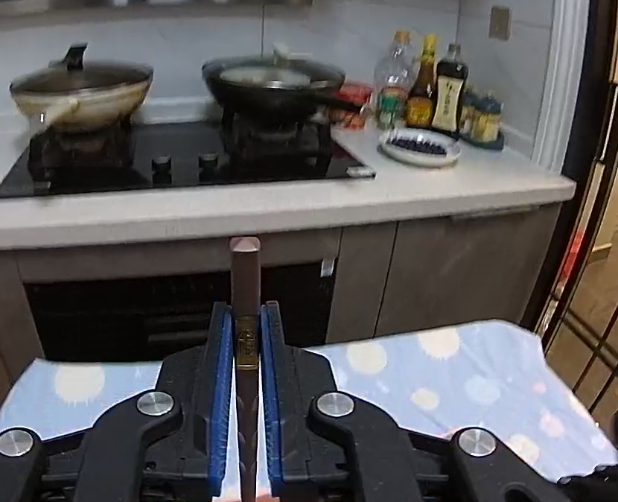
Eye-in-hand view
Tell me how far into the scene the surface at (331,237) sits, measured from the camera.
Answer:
approximately 0.855 metres
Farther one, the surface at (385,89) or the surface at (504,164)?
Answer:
the surface at (385,89)
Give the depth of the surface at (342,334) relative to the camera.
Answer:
approximately 1.009 metres
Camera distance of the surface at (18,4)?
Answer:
approximately 0.851 metres
